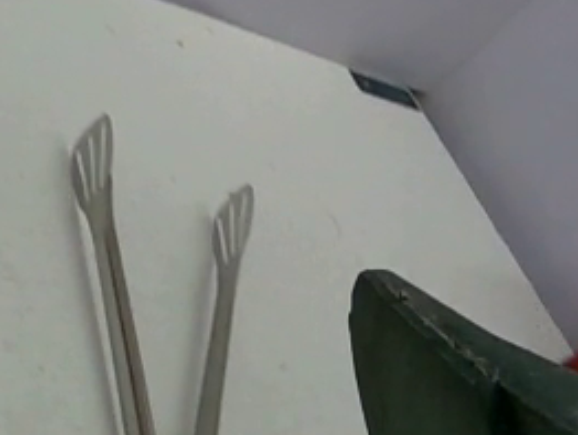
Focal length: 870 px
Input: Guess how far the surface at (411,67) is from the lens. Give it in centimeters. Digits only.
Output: 100.2
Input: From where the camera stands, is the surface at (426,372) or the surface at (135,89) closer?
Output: surface at (426,372)
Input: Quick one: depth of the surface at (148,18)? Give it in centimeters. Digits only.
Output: 71.5
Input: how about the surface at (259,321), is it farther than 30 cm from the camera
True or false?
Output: True.
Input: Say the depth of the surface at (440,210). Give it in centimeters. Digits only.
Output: 86.7
